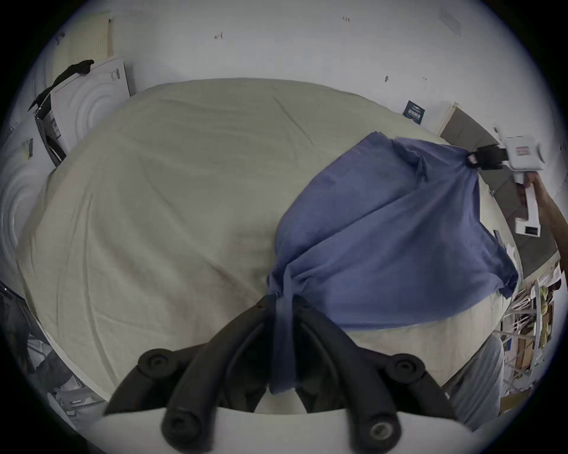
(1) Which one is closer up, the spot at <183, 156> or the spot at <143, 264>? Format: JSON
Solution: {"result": "spot at <143, 264>"}
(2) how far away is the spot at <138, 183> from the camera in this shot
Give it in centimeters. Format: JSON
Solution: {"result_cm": 16.7}
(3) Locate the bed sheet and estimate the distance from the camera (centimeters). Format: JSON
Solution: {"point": [169, 199], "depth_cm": 16.1}
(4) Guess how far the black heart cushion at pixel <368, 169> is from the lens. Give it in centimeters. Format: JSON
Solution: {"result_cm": null}
